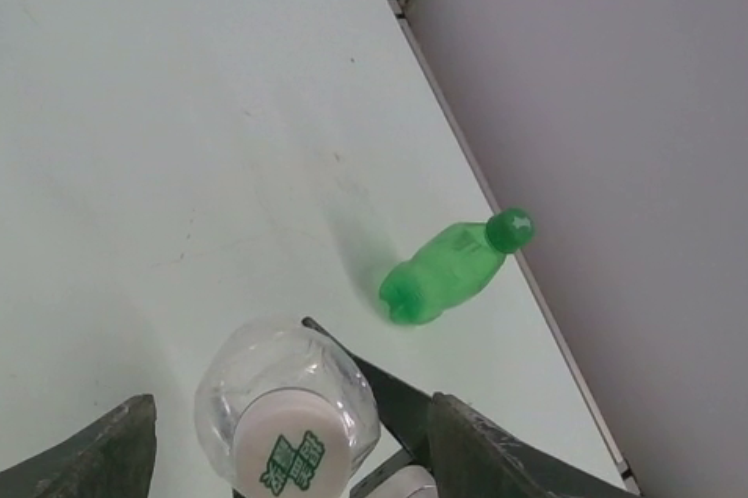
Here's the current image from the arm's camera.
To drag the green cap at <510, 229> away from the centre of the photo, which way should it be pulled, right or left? right
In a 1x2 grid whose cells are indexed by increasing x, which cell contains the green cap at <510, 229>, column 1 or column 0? column 1
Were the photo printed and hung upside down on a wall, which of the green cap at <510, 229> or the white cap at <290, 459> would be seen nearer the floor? the green cap
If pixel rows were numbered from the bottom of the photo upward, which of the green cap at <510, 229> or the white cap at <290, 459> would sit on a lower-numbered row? the white cap
